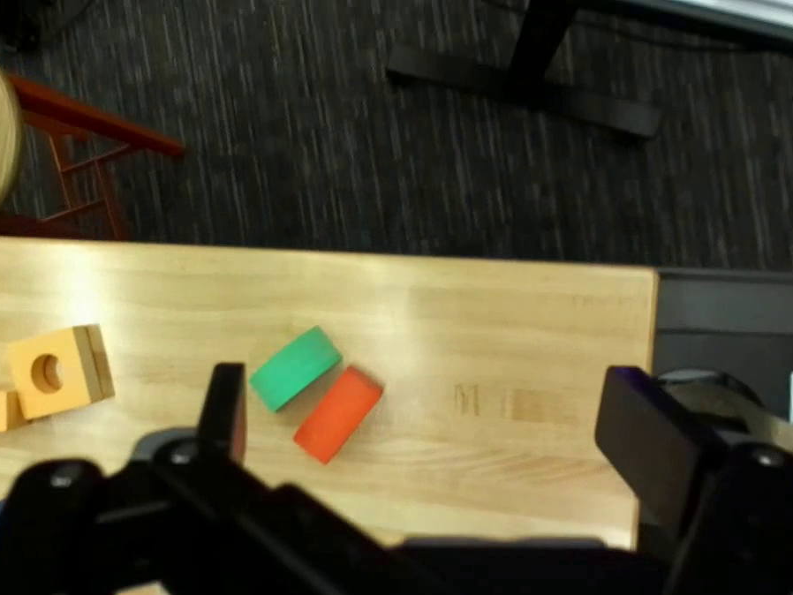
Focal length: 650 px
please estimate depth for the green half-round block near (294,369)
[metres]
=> About 0.543 metres
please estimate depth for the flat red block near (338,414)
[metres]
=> About 0.536 metres
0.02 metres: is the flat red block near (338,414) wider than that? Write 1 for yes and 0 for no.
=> 1
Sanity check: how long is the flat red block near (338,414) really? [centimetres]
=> About 8.4 centimetres
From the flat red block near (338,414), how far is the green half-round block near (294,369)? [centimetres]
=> About 5.2 centimetres
